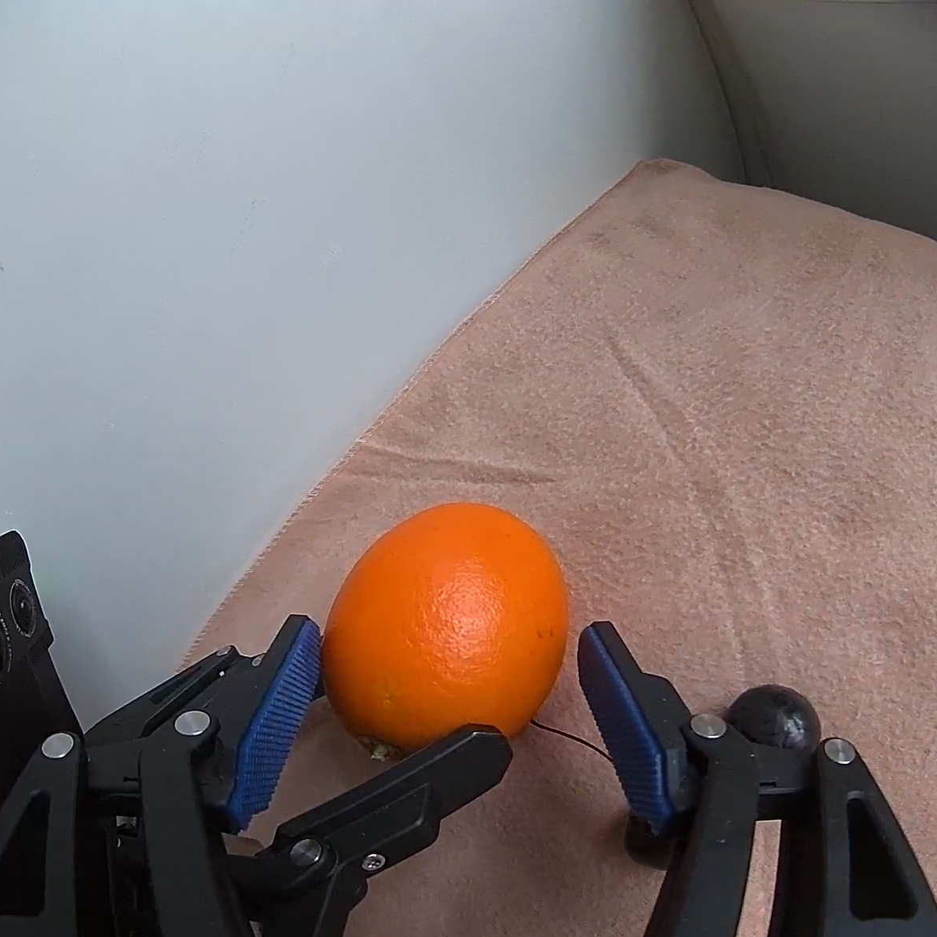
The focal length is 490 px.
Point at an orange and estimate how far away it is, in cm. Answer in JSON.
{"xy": [447, 625], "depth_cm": 10.2}
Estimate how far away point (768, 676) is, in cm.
10.2
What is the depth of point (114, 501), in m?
0.164
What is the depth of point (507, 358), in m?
0.203
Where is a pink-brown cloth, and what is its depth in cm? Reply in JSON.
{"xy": [787, 439], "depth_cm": 12.5}
